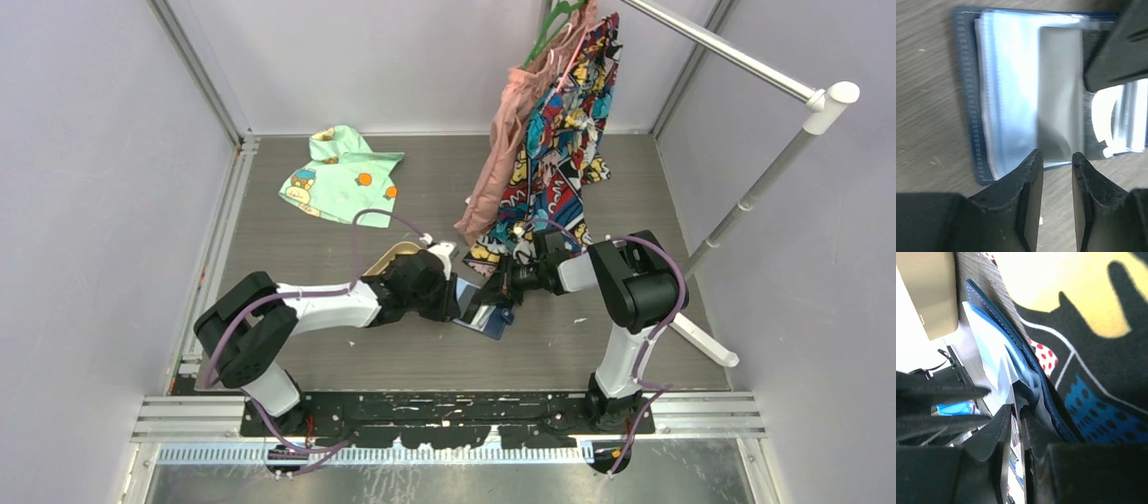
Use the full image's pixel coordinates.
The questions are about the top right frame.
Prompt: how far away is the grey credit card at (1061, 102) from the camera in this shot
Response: Approximately 15.1 cm.

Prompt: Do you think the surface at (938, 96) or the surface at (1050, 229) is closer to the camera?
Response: The surface at (938, 96) is the nearer one.

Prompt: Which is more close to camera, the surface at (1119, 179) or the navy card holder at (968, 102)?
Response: That would be the navy card holder at (968, 102).

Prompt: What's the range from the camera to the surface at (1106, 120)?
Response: The depth is 16.3 cm.

